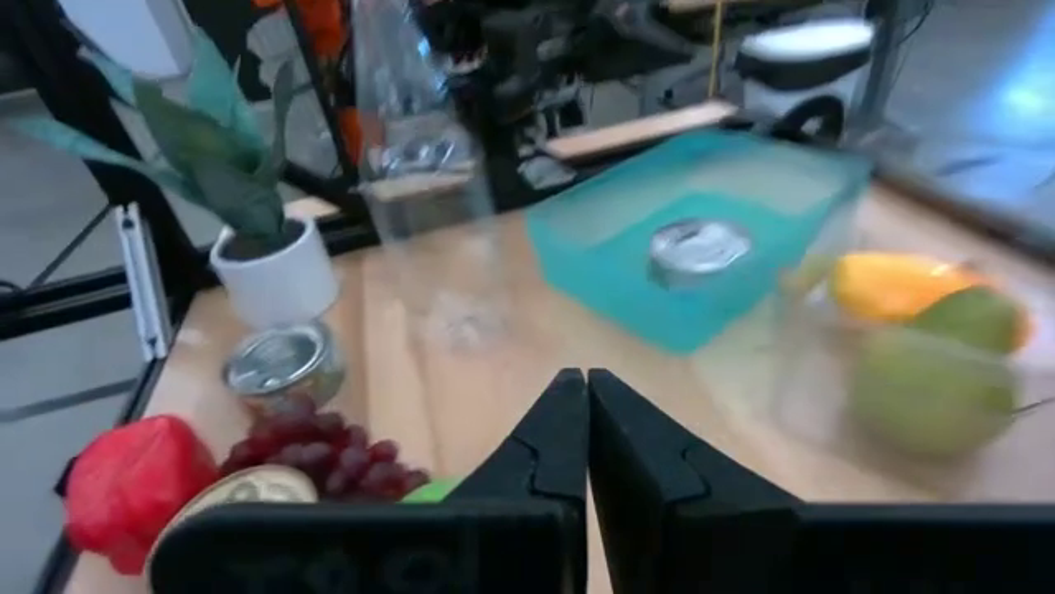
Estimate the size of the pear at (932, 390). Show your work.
Actual size ≈ 9.0 cm
Edges: (931, 456), (934, 304)
Size in pixels = √((934 − 931)² + (456 − 304)²) = 152 px
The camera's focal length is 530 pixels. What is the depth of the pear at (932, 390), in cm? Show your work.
Depth = focal length × actual size / size in pixels = 530 × 9.0 / 152 = 31.4 cm
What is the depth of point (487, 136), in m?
0.573
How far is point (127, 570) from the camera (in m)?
0.298
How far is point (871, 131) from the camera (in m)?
2.586
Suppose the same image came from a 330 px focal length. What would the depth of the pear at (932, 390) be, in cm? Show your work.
Depth = focal length × actual size / size in pixels = 330 × 9.0 / 152 = 19.5 cm
